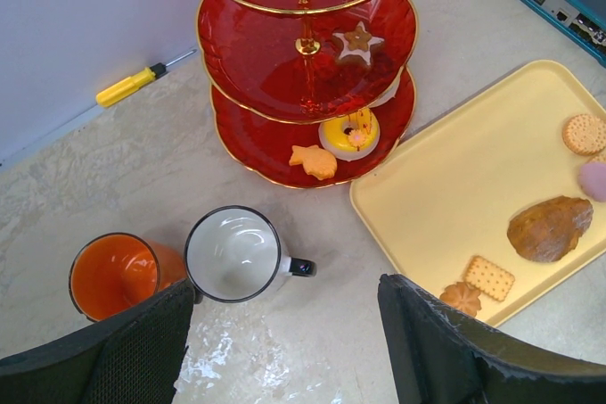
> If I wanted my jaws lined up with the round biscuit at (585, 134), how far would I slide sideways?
Right 32.2 cm.
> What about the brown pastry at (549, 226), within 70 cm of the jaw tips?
Yes.
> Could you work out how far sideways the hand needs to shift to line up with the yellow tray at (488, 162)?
Right 21.3 cm.
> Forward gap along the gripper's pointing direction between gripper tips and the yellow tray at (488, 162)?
~26.4 cm.
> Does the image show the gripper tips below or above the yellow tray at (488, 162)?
Below.
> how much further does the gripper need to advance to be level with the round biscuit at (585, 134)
~28.3 cm.
